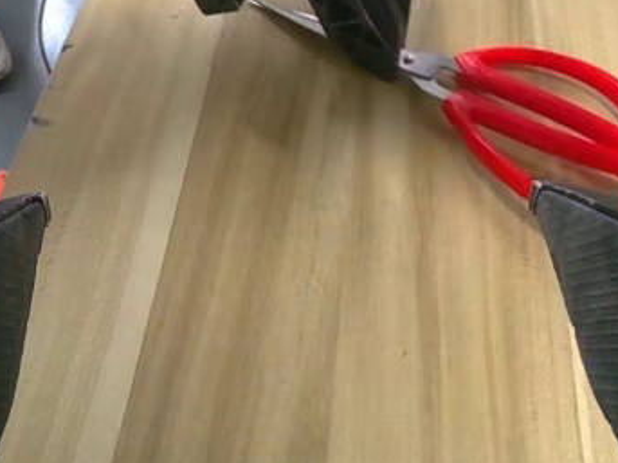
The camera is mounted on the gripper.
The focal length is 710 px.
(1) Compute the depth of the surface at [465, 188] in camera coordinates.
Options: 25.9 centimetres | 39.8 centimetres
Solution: 25.9 centimetres
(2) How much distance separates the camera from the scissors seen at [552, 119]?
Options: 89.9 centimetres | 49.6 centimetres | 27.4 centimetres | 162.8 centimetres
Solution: 27.4 centimetres
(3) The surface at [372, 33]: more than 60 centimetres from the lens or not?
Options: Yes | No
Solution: No
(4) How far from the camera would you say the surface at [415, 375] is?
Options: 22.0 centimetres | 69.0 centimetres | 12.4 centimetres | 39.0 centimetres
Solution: 22.0 centimetres
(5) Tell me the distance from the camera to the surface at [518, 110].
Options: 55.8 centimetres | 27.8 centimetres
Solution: 27.8 centimetres
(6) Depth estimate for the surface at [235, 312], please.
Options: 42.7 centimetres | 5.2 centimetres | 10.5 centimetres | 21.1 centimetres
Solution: 21.1 centimetres
